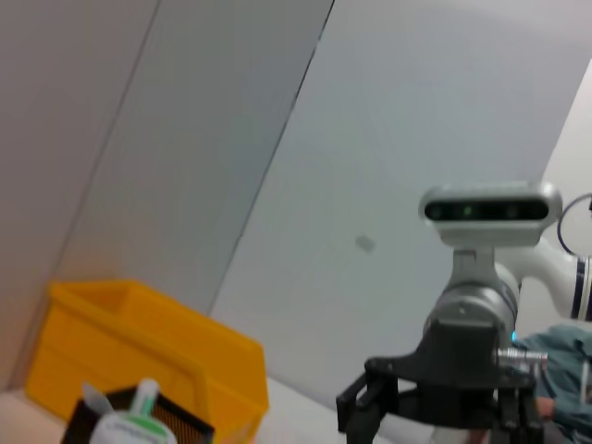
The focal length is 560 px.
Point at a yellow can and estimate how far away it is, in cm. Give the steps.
Position in the image: (139, 342)
Opposite edges: (36, 341), (266, 376)
Apparent size = √((266 - 36)² + (376 - 341)²) = 233 px
Physical size ≈ 23.4 cm
Depth = focal length · physical size / apparent size = 560 · 23.4 / 233 = 56.2 cm
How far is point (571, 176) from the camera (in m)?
1.303
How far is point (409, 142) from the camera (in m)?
0.883
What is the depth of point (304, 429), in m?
0.747
